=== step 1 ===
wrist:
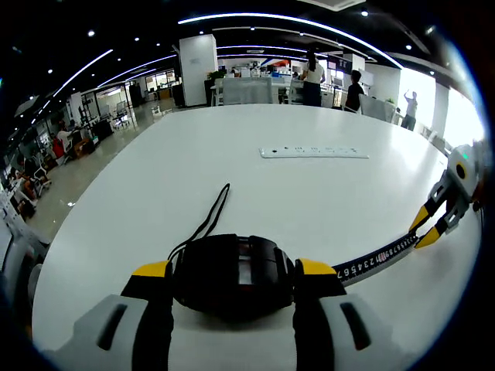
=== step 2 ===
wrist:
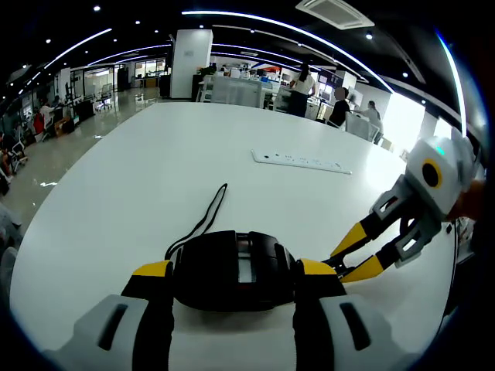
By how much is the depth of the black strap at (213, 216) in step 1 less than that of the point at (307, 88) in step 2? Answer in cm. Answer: 211.1
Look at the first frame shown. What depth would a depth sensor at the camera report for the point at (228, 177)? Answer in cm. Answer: 27.3
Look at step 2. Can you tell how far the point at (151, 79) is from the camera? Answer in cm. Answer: 415.6
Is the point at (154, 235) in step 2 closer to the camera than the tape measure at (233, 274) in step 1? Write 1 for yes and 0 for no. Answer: 0
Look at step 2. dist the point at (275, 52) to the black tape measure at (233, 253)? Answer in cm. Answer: 715.8
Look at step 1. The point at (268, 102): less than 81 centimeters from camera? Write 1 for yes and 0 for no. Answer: 0
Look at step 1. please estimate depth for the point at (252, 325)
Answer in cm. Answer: 10.6
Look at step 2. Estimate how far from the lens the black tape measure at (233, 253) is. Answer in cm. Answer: 8.1
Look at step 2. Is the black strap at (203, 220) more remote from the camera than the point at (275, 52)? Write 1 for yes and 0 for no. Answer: 0
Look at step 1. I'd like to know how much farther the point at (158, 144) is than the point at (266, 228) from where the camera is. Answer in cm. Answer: 22.5
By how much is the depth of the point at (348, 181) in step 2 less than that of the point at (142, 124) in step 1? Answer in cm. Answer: 309.1
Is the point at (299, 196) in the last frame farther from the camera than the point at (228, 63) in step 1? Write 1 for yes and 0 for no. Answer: 0
